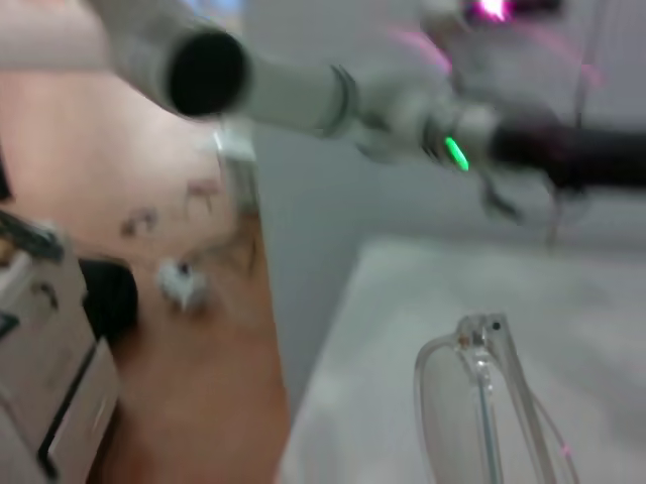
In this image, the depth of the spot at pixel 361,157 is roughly 724 mm.
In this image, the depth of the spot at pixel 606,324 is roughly 570 mm.
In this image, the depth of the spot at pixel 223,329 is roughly 1484 mm.
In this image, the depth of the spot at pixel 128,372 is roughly 1395 mm.
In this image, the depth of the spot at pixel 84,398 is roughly 1159 mm.
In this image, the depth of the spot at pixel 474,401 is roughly 503 mm.
